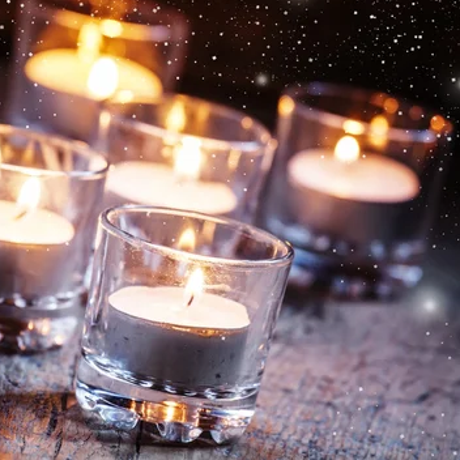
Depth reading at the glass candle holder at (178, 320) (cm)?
51
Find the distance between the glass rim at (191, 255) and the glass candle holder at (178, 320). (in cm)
2
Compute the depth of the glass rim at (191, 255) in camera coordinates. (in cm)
51
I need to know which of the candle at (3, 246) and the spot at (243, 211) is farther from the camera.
spot at (243, 211)
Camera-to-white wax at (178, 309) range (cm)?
52
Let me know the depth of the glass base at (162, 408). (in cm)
51
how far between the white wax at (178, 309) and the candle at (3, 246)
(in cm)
6
